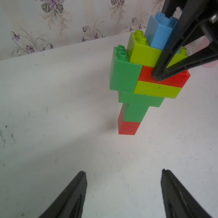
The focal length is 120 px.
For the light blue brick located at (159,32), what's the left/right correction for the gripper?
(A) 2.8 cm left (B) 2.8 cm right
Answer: B
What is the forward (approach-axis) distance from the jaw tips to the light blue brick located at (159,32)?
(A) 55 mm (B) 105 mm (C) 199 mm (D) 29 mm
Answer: A
